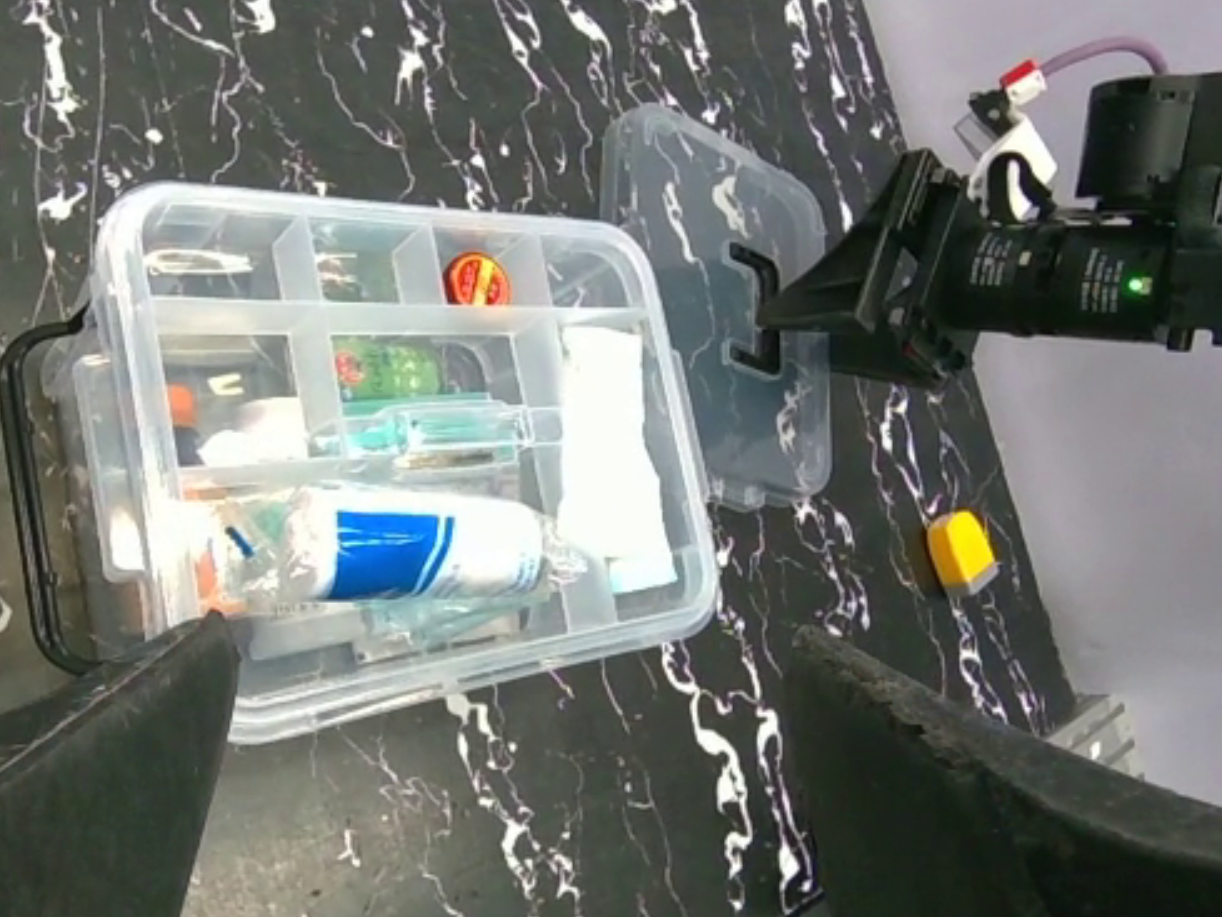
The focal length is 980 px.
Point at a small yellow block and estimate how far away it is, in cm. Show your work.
Pixel: (958, 538)
Endpoints: (948, 516), (976, 591)
Size in pixels = √((976 - 948)² + (591 - 516)²) = 80 px
Real size ≈ 5.5 cm
Depth = focal length · real size / size in pixels = 980 · 5.5 / 80 = 67.4 cm
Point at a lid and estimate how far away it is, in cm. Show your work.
Pixel: (690, 193)
Endpoints: (672, 110), (817, 488)
Size in pixels = √((817 - 672)² + (488 - 110)²) = 405 px
Real size ≈ 25.4 cm
Depth = focal length · real size / size in pixels = 980 · 25.4 / 405 = 61.5 cm
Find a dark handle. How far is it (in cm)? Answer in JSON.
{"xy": [41, 575], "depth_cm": 35.6}
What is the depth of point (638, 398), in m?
0.378
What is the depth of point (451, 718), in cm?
44.3
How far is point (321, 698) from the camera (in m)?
0.279
